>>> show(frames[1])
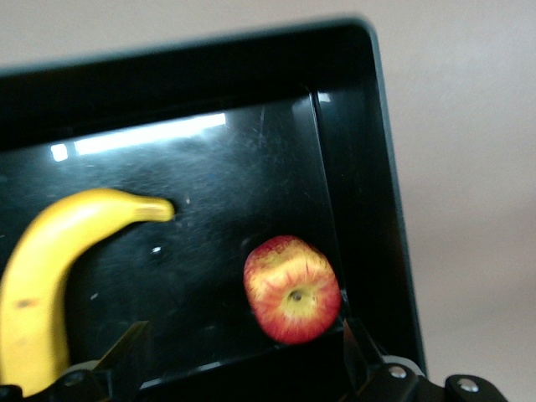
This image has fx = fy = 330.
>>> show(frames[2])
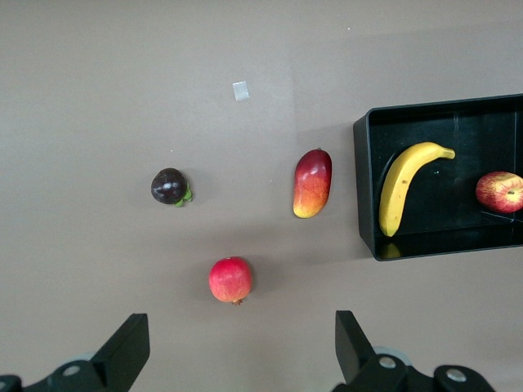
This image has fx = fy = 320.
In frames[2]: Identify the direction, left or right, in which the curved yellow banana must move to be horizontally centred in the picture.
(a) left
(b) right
(a)
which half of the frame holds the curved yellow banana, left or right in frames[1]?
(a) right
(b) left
(b)
